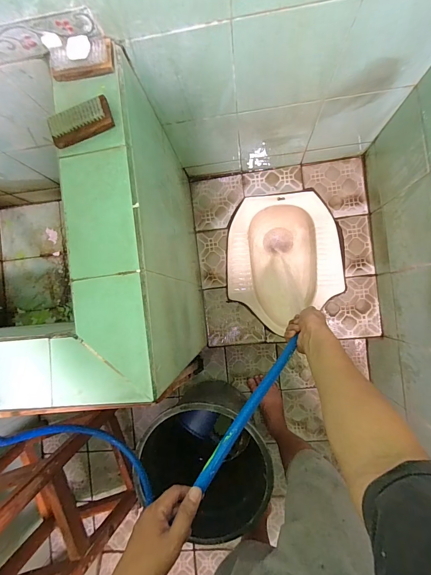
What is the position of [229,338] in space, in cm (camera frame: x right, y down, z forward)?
(5.0, 18.2, 109.2)

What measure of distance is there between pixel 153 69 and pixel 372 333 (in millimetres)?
965

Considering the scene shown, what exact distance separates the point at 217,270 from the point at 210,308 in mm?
138

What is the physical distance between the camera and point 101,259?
19.13 inches

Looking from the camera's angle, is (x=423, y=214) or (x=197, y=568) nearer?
(x=423, y=214)

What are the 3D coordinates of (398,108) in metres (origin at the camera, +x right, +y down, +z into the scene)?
(0.479, -0.469, 0.803)

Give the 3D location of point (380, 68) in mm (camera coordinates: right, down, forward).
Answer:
(346, -458, 643)

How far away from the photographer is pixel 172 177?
0.805 m

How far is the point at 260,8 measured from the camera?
1.579ft

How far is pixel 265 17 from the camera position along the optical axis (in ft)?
1.625

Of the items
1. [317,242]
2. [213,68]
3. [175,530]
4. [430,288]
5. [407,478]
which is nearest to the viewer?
[407,478]

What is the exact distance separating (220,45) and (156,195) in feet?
0.928

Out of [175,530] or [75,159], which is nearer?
[175,530]

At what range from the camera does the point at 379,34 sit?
551mm

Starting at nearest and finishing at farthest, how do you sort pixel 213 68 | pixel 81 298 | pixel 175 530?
pixel 175 530
pixel 81 298
pixel 213 68

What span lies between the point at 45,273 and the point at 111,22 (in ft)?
3.125

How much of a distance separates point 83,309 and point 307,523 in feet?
1.799

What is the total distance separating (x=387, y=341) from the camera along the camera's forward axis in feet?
3.266

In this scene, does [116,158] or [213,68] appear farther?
[213,68]

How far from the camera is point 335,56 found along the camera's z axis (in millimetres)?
596

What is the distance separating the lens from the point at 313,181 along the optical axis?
3.499 ft

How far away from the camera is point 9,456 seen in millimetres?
1086

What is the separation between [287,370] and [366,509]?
93.6 cm
